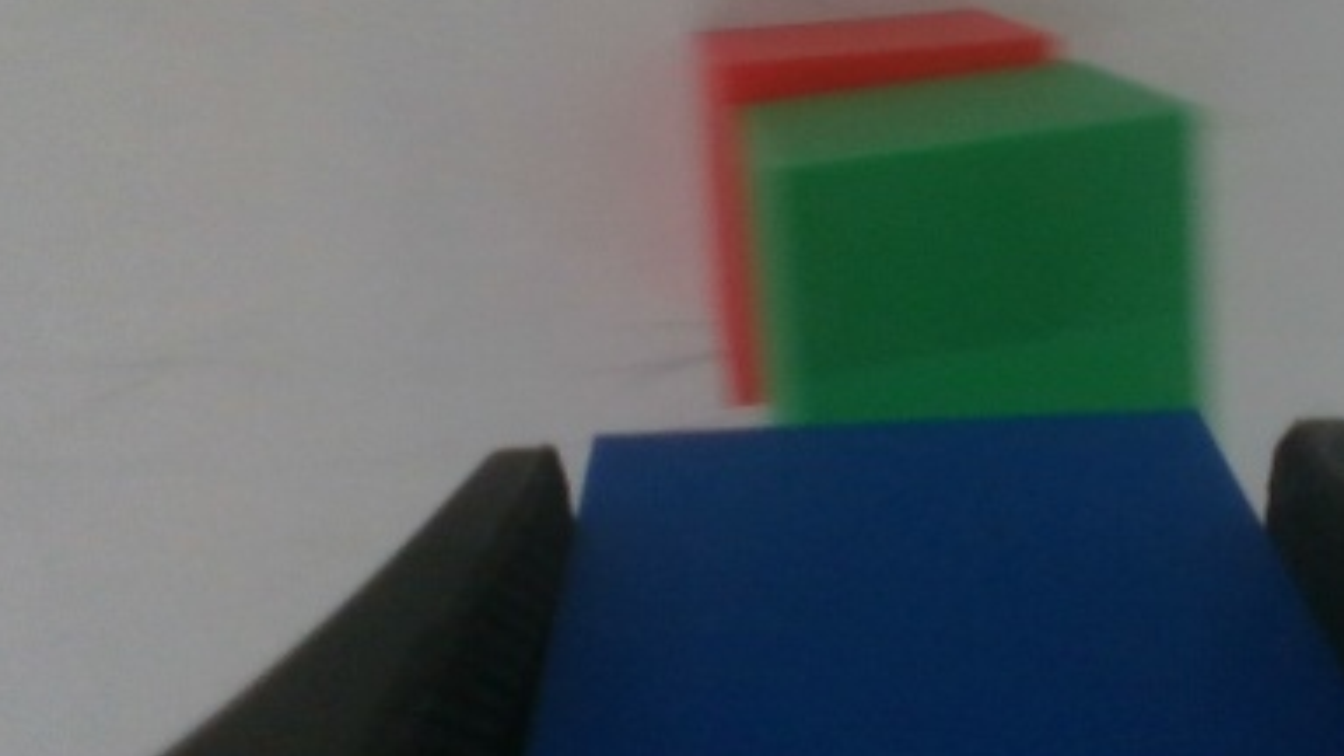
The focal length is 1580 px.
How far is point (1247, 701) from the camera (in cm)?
9.7
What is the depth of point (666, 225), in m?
0.275
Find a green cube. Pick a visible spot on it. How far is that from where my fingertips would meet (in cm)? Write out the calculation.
Where the fingertips would meet: pixel (941, 569), depth ≈ 11.9 cm
Green cube: pixel (971, 204), depth ≈ 17.8 cm
Forward = object depth − fingertip depth = 17.8 − 11.9 = 5.9 cm
Right of the fingertips ≈ 0.5 cm
Down from the fingertips ≈ -2.6 cm
Distance = √(forward² + right² + down²) = √(5.9² + 0.5² + (-2.6)²) = 6.5 cm
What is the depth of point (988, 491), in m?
0.118
